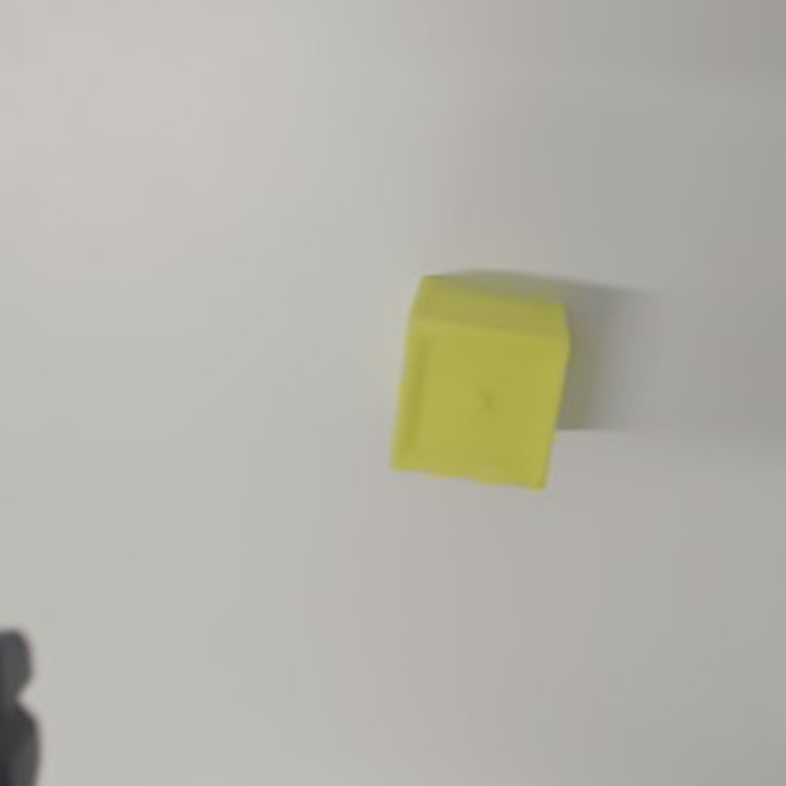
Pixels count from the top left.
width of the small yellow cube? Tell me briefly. roughly 2.1 inches
